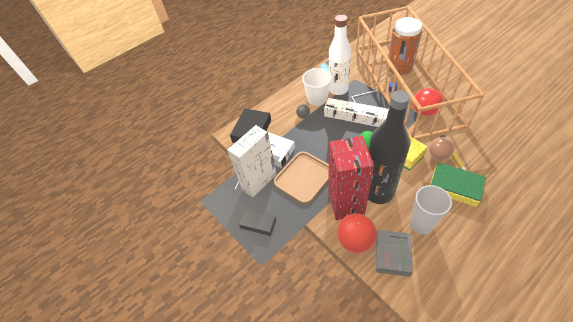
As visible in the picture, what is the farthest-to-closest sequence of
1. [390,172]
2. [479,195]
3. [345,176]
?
[479,195], [390,172], [345,176]

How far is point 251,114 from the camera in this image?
963 mm

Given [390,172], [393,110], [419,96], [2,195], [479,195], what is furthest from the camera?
[2,195]

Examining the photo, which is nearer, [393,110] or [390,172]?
[393,110]

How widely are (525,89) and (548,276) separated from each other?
548mm

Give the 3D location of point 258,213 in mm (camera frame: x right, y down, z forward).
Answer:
(-65, 121, 786)

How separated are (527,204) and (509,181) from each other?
6.4cm

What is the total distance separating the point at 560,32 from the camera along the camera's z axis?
1.098 meters

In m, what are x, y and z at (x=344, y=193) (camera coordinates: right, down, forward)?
(0.117, 0.066, 0.691)

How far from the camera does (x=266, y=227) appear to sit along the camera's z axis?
76.2cm

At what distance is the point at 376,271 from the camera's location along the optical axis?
2.294 feet

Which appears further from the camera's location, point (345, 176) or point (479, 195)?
point (479, 195)

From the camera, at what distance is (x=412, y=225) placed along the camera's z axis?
74.3cm

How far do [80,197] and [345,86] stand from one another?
1.721 metres

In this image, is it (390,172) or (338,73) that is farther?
(338,73)

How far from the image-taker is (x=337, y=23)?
2.812 feet

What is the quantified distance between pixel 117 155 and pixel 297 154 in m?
1.646

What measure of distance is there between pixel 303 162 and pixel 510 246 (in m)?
0.487

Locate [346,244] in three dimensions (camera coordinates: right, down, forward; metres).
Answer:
(0.121, 0.169, 0.692)

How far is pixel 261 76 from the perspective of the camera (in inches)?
96.92

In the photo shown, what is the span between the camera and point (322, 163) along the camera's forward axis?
0.869 m

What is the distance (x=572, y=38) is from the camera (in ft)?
3.537

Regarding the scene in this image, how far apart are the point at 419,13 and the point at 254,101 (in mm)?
1291
